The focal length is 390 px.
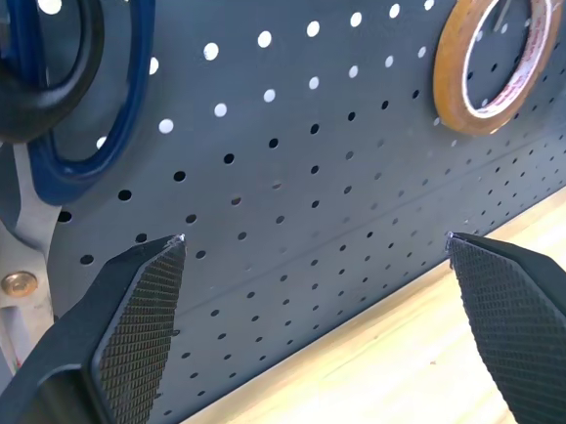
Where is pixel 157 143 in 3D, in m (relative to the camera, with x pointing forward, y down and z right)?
(0.149, -0.027, -0.048)

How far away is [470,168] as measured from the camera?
0.971 ft

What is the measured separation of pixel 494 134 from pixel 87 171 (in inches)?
11.05

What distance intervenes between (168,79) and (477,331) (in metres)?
0.126

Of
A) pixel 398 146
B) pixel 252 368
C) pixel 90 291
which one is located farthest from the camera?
pixel 252 368

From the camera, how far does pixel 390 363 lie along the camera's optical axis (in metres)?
0.283

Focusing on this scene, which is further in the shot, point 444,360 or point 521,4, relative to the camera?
point 444,360

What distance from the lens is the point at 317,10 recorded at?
0.155 metres

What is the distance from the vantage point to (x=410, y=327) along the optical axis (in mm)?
305

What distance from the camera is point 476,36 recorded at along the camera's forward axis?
0.722 feet

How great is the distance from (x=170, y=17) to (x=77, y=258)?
0.101 m

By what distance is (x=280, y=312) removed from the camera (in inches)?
10.25

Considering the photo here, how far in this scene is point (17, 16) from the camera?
0.092 meters

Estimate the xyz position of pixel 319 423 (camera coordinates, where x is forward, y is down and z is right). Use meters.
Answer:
(0.254, 0.141, 0.024)

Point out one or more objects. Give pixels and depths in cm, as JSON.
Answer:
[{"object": "blue scissors", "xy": [33, 92], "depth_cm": 9.7}]

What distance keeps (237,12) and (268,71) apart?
2.7 cm

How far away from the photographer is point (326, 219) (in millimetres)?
232

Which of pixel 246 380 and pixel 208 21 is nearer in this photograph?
pixel 208 21
